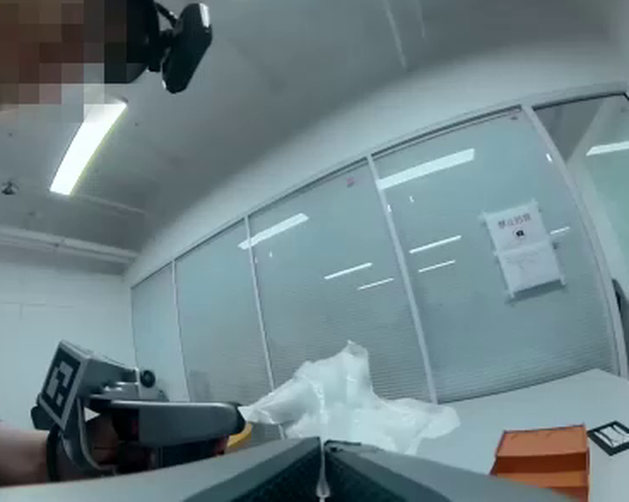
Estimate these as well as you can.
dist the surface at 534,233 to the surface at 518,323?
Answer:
50 centimetres or so.
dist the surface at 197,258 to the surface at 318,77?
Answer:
202 centimetres or so.
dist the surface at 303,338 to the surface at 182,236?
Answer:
183 centimetres or so.
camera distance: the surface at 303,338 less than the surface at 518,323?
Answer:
No
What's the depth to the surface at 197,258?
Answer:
Around 244 centimetres.
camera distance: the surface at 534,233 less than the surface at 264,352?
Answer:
Yes
